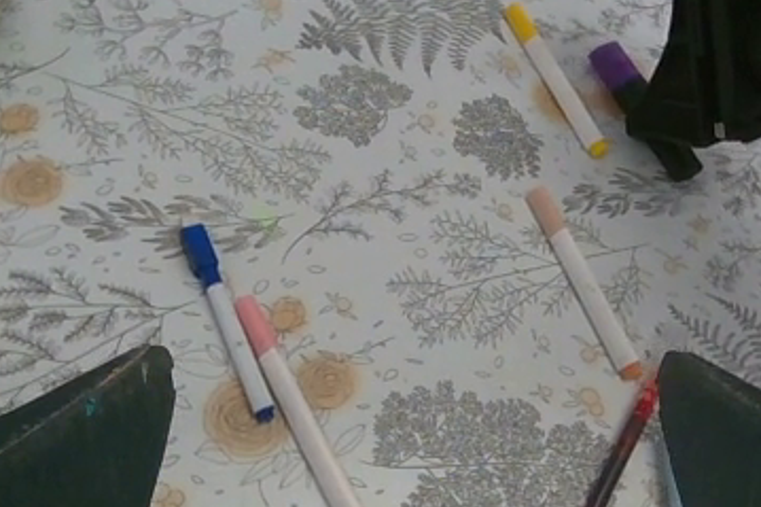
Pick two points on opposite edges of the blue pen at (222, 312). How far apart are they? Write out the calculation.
Actual span: about 10.4 cm
Opposite edges: (189, 225), (265, 421)
Apparent span = sqrt((265 - 189)^2 + (421 - 225)^2) = 210 px
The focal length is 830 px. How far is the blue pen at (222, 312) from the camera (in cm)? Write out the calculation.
Depth = focal length * actual span / apparent span = 830 * 10.4 / 210 = 41.1 cm
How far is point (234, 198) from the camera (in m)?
0.438
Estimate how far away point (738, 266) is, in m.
0.514
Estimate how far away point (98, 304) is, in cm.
39.2
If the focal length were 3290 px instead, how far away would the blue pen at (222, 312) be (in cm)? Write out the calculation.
Depth = focal length * actual span / apparent span = 3290 * 10.4 / 210 = 162.9 cm
